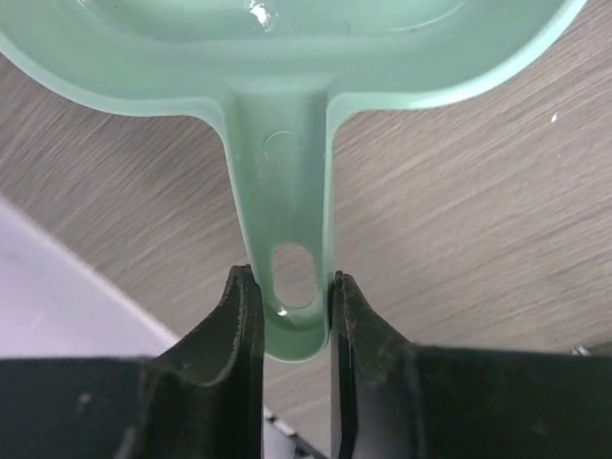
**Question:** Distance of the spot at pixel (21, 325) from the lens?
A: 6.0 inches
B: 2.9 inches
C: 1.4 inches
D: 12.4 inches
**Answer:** D

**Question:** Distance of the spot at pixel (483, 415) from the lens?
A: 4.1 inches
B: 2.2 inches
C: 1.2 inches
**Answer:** C

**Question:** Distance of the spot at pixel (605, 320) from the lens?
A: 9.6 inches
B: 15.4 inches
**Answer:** A

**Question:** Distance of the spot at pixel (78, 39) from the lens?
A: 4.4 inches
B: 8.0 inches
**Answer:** A

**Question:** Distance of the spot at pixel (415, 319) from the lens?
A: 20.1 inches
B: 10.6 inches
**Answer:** B

